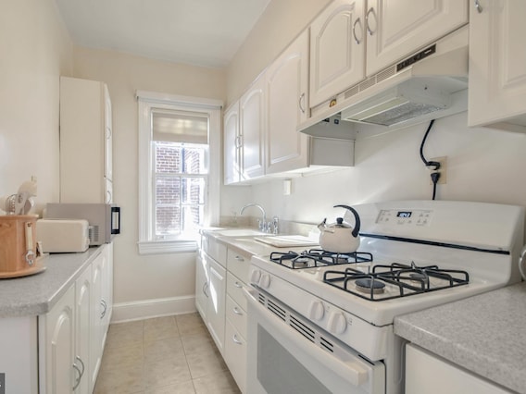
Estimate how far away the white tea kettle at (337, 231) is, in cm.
112.0
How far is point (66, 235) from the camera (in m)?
1.516
